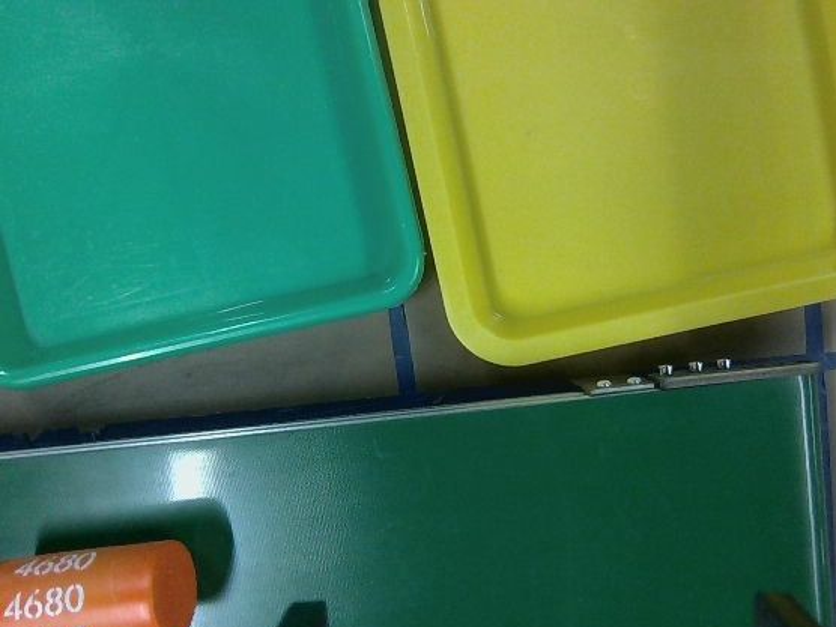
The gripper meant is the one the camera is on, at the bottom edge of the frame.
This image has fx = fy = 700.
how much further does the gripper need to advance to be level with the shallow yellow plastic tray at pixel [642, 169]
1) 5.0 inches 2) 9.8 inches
2

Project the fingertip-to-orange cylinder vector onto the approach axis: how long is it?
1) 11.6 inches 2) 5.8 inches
2

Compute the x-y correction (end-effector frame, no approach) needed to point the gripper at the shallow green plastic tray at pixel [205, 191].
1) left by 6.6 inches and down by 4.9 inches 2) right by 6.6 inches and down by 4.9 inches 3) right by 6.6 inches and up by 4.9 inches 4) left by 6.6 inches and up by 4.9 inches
4

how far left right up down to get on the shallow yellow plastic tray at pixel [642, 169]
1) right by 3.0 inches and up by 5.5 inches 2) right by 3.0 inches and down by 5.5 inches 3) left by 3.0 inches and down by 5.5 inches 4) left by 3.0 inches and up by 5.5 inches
1

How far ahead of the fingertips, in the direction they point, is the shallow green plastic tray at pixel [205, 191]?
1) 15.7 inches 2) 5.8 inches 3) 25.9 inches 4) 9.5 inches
4

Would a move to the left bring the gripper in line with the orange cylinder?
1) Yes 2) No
1

